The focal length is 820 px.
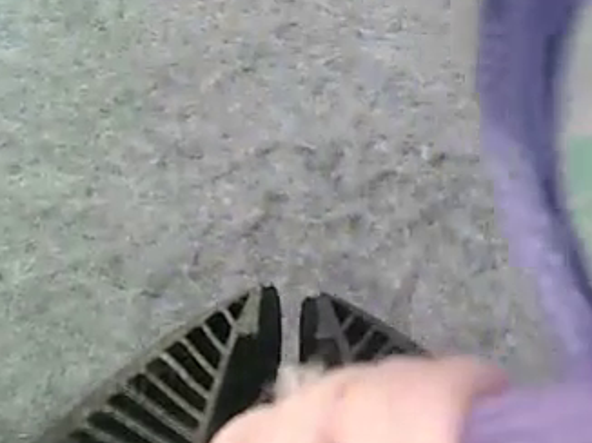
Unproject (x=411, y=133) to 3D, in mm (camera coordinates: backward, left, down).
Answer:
(-323, -46, -35)

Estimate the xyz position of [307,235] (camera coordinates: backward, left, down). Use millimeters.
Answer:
(-296, -4, 5)

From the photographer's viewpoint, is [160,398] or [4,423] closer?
[160,398]

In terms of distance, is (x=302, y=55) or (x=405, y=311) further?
(x=302, y=55)

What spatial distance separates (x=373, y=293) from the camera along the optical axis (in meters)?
0.28

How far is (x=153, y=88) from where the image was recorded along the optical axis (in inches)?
13.81

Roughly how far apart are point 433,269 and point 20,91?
194 mm

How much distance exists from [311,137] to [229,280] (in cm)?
7.3

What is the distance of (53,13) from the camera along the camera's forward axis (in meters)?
0.39

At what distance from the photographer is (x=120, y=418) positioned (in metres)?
0.09

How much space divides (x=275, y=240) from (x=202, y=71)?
0.10 metres

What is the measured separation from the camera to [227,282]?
28.5cm

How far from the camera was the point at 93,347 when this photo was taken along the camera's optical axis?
0.896 ft

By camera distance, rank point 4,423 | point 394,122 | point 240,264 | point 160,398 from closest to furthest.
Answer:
point 160,398 → point 4,423 → point 240,264 → point 394,122

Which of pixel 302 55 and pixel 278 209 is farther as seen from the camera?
pixel 302 55

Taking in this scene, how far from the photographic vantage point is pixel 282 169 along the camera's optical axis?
316 millimetres

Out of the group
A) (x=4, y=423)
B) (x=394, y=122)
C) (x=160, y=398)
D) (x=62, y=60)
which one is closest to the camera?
(x=160, y=398)

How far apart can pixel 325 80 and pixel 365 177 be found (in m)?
0.06

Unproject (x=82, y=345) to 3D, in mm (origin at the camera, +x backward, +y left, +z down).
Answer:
(-274, 68, 40)

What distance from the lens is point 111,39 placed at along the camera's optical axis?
374 mm

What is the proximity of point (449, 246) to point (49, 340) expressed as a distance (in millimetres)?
137

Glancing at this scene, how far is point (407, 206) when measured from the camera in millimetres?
300
